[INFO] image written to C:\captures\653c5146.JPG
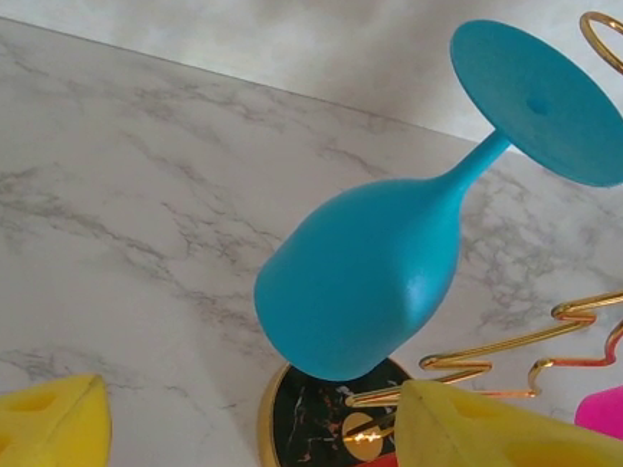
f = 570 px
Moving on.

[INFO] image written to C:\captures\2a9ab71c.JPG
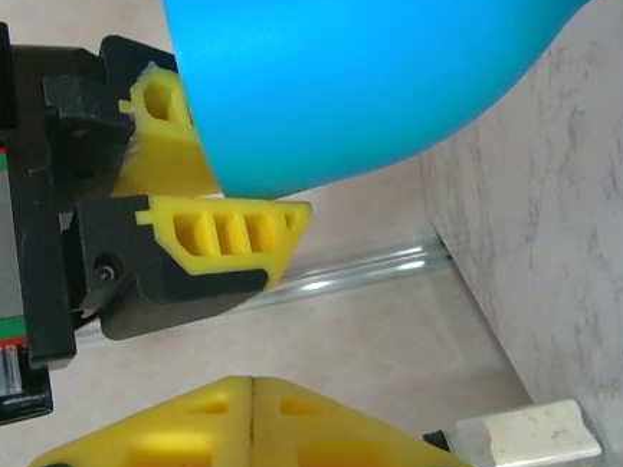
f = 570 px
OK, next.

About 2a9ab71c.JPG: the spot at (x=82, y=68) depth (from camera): 122 mm
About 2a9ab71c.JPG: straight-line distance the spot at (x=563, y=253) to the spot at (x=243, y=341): 481 mm
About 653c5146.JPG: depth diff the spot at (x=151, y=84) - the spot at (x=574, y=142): 351 mm
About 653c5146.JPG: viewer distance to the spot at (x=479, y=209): 693 mm
